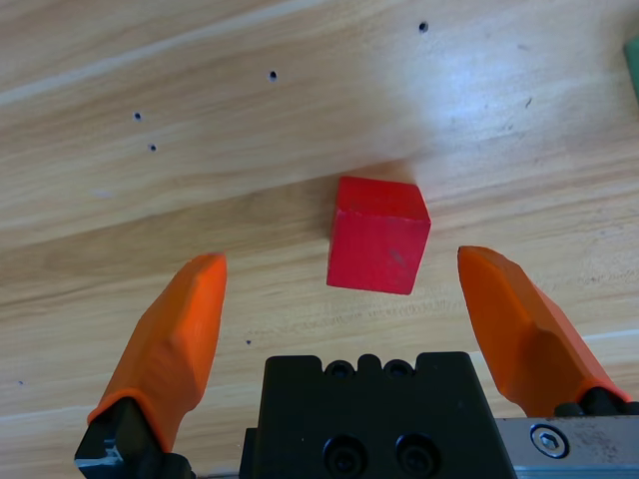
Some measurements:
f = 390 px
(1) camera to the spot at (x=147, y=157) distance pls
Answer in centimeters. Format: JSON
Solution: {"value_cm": 20.0}
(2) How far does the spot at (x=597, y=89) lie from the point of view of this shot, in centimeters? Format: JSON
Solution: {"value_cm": 17.1}
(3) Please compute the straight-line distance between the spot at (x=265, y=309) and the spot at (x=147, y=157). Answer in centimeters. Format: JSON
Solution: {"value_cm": 11.3}
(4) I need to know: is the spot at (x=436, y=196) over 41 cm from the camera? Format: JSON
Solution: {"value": false}
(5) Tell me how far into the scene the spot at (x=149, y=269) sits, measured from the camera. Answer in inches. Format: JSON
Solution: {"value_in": 9.3}
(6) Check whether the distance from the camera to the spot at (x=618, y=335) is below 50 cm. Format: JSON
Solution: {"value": true}
